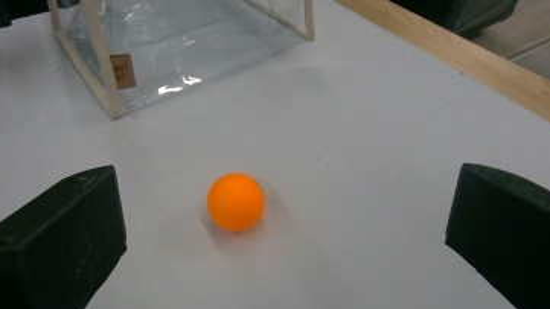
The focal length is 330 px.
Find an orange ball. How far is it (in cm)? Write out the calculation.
Pixel: (236, 194)
Edges: (236, 172), (236, 230)
Apparent size = 230 − 172 = 58 px
True size ≈ 3.9 cm
Distance = focal length × true size / apparent size = 330 × 3.9 / 58 = 22.2 cm
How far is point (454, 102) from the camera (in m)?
0.32
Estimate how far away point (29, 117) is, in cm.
32.2
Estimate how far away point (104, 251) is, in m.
0.08
